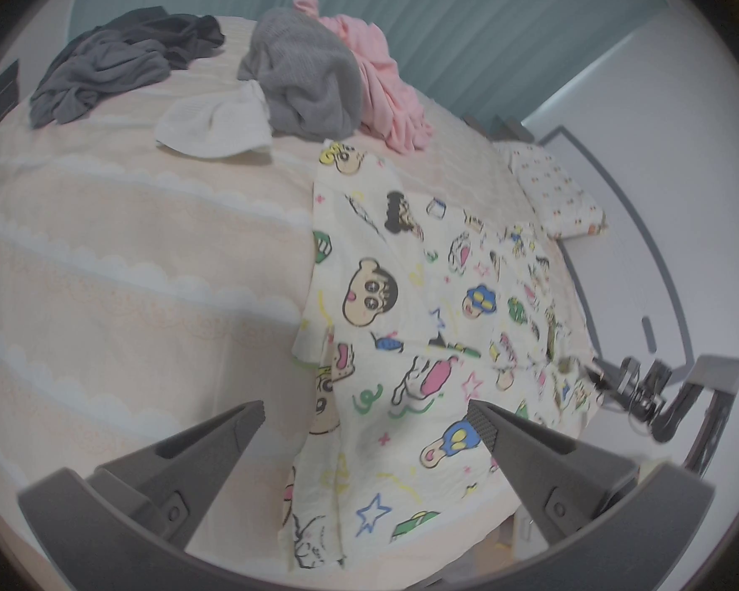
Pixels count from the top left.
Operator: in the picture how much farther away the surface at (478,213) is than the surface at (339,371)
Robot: 9.7 inches
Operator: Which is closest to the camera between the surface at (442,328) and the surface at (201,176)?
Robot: the surface at (201,176)
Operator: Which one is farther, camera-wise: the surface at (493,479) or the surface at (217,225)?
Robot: the surface at (493,479)
